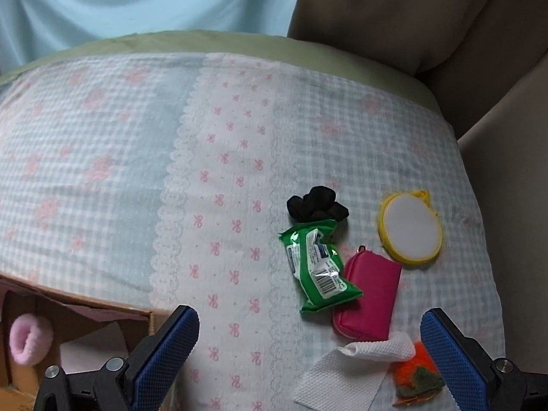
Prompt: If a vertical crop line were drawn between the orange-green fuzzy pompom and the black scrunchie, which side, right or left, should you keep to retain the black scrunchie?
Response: Left.

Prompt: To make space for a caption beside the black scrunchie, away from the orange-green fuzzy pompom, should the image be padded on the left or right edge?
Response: Left.

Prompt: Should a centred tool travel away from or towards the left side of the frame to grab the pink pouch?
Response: Away from.

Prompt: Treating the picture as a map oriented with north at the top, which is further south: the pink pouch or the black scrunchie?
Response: The pink pouch.

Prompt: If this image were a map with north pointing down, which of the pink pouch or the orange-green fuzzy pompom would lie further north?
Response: The orange-green fuzzy pompom.

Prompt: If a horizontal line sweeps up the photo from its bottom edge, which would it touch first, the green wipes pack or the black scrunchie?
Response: The green wipes pack.

